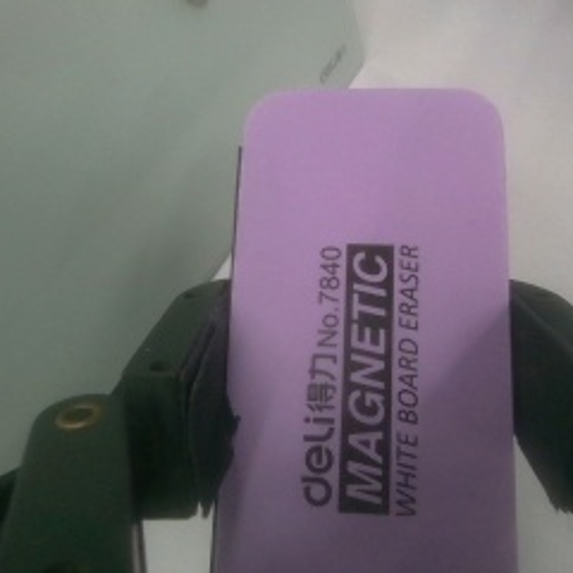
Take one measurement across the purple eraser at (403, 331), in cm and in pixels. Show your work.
Physical span ~ 4.2 cm
Endpoints: (232, 331), (507, 331)
Span in pixels = 507 - 232 = 275 px
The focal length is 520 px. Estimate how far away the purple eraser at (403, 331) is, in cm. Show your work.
Depth = focal length * physical span / span in pixels = 520 * 4.2 / 275 = 7.9 cm
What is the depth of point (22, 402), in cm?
12.5
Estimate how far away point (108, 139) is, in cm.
12.9
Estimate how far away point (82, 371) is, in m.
0.138
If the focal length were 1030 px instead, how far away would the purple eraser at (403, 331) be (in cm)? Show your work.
Depth = focal length * physical span / span in pixels = 1030 * 4.2 / 275 = 15.7 cm
